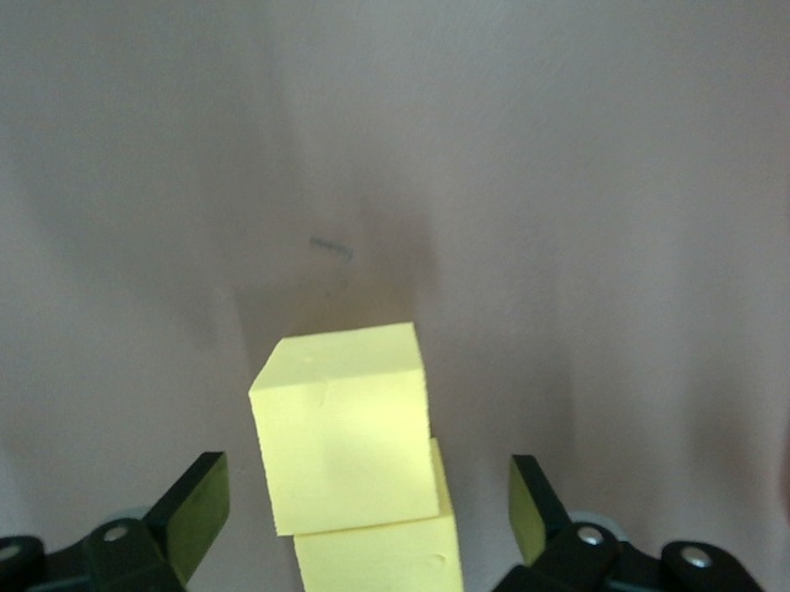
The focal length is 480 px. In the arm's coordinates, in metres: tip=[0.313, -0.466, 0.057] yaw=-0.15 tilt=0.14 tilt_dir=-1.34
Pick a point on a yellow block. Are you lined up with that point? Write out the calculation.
Yellow block: pixel (338, 400)
Spot straight below the gripper: (369, 467)
Offset right in the picture: about -0.010 m
Offset up in the picture: about 0.027 m
Picture right, in the arm's axes = (cos(yaw), sin(yaw)) = (cos(-0.15), sin(-0.15)) = (0.989, -0.149)
Picture up, in the arm's axes = (-sin(yaw), cos(yaw)) = (0.149, 0.989)
Move = offset right * picture right + offset up * picture up = -0.010 * (0.989, -0.149) + 0.027 * (0.149, 0.989) = (-0.006, 0.028) m
Goal = tip + move = (0.313, -0.466) + (-0.006, 0.028) = (0.307, -0.438) m
Length of the move = sqrt((-0.006)^2 + 0.028^2) = 0.029 m
Lined up (within 0.02 m)? 0.029 >= 0.02, so no
